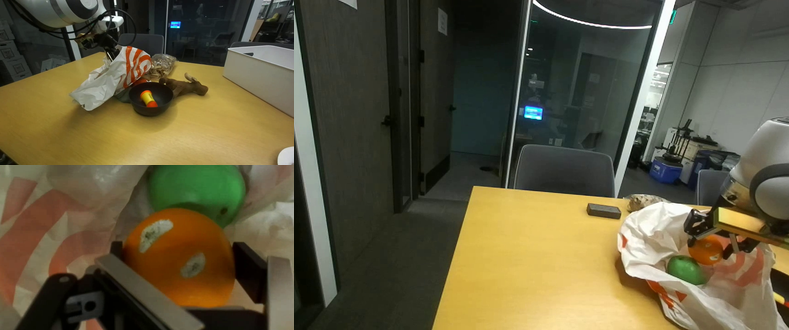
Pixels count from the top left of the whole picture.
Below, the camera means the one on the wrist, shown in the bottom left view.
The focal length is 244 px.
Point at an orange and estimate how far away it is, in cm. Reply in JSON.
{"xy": [176, 256], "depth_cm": 13.7}
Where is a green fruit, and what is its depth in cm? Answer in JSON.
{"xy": [195, 181], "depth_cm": 18.3}
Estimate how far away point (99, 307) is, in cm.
11.5
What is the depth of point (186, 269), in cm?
13.6
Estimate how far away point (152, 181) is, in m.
0.206
